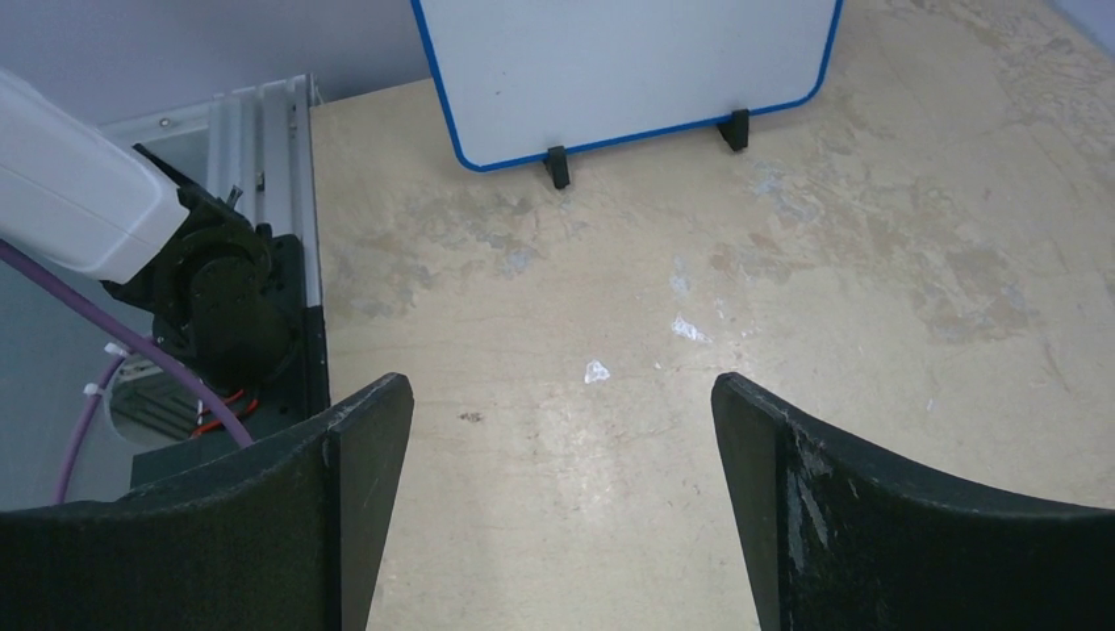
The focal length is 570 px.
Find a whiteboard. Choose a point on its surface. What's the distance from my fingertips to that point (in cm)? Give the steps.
Where the fingertips would meet: pixel (560, 424), depth ~ 14.8 cm
Whiteboard: pixel (583, 75), depth ~ 42.3 cm
Forward = object depth - fingertip depth = 42.3 - 14.8 = 27.5 cm
Right of the fingertips ~ 1.3 cm
Down from the fingertips ~ -21.0 cm
Distance = sqrt(forward**2 + right**2 + down**2) = sqrt(27.5**2 + 1.3**2 + (-21.0)**2) = 34.6 cm
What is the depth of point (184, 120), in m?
0.524
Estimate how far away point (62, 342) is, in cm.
41.6
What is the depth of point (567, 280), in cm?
42.2
